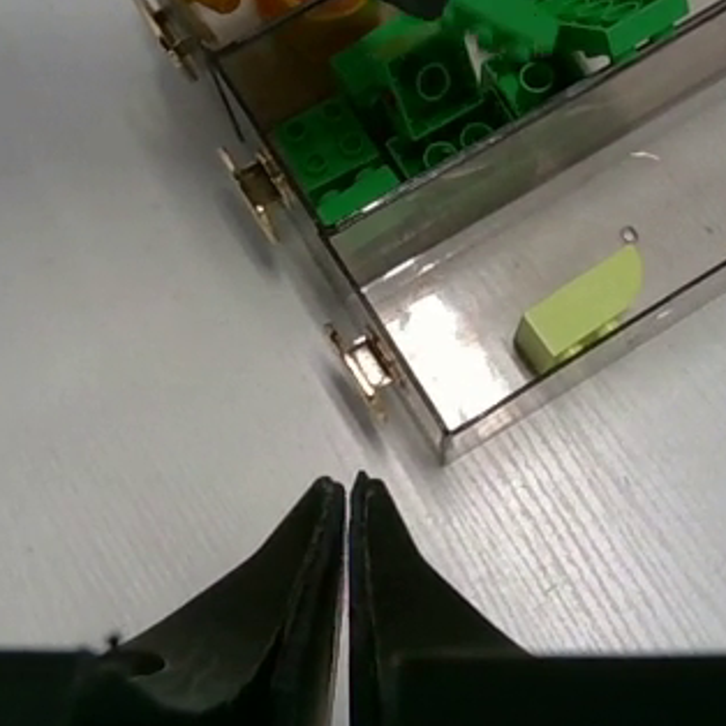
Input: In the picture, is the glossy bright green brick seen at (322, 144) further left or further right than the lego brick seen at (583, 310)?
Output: Left.
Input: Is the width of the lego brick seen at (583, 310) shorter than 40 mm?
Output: Yep.
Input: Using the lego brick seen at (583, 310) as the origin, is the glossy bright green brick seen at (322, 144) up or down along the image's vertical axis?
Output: Up.
